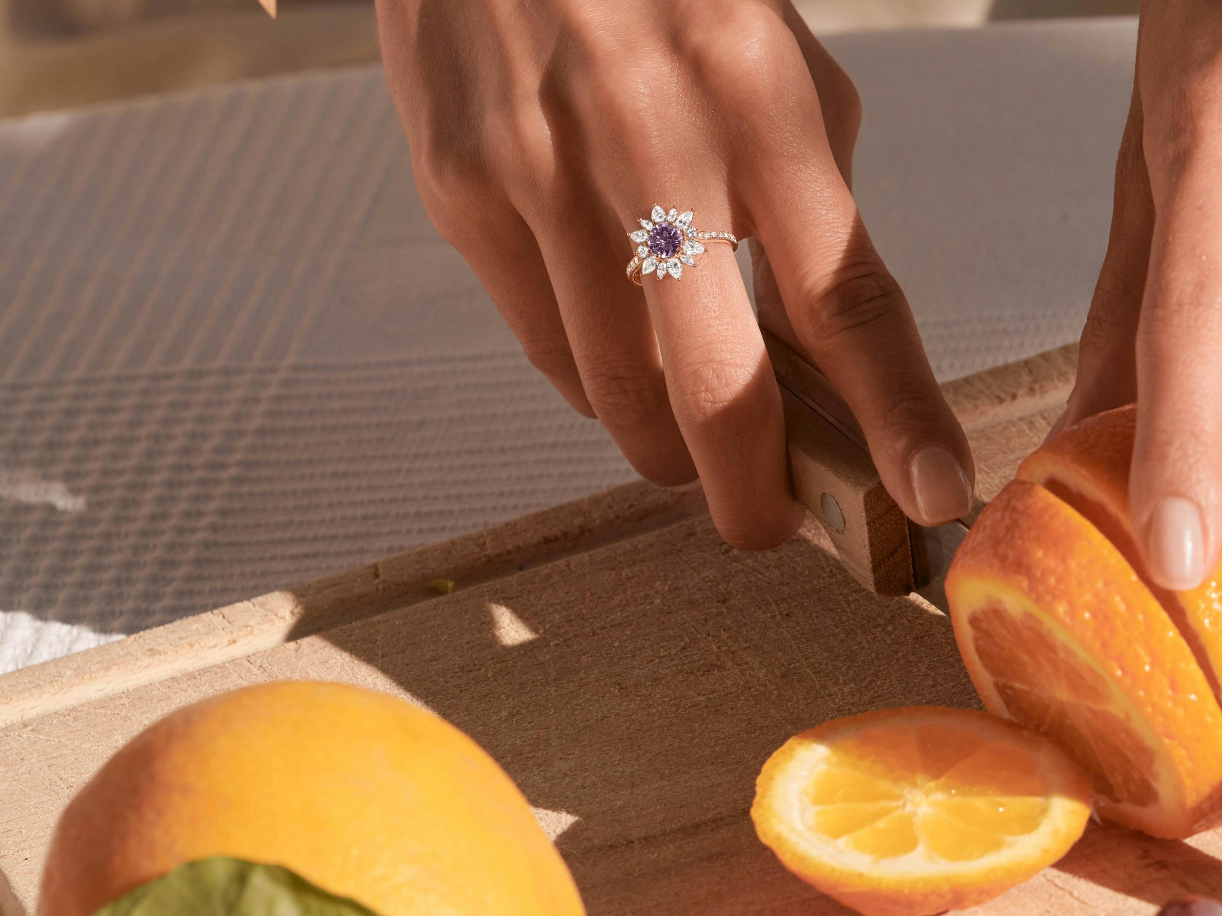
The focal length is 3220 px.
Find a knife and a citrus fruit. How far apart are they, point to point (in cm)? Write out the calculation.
Knife: at (922, 574), depth ≈ 58.3 cm
Citrus fruit: at (343, 838), depth ≈ 45.9 cm
Offset across the image ≈ 9.1 cm
Depth offset = 58.3 - 45.9 = 12.4 cm
Total distance = √(offset across the image² + depth offset²) = √(9.1² + 12.4²) = 15.4 cm
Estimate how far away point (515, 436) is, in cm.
67.5
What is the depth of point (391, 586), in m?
0.620
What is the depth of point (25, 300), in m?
0.717
